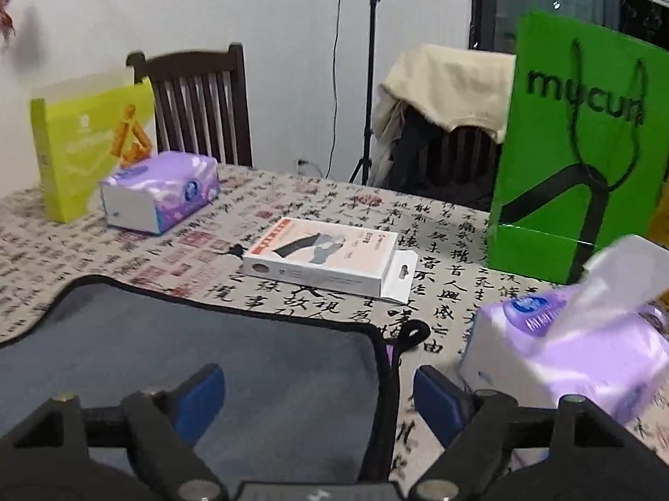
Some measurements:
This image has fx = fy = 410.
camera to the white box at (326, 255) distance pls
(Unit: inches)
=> 14.9in.
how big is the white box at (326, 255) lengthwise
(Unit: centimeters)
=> 15.9cm.
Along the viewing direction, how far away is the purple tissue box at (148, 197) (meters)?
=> 0.430m.
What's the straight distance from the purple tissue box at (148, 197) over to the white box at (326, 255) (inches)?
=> 8.8in.
